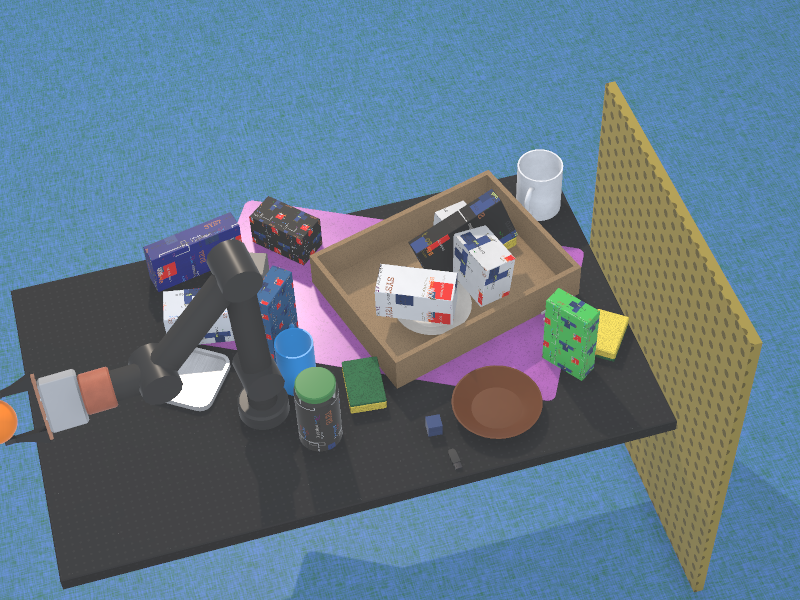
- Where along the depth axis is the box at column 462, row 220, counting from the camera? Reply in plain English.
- 284cm from the camera.
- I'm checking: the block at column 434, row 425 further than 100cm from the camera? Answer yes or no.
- yes
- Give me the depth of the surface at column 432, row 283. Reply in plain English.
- Looks like 278cm.
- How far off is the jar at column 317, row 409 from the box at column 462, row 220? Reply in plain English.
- Estimated: 47cm.
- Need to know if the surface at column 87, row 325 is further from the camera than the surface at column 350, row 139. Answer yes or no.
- no
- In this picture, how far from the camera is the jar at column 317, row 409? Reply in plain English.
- The jar at column 317, row 409 sits about 261cm away.
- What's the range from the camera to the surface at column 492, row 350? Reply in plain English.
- I'd say 284cm.
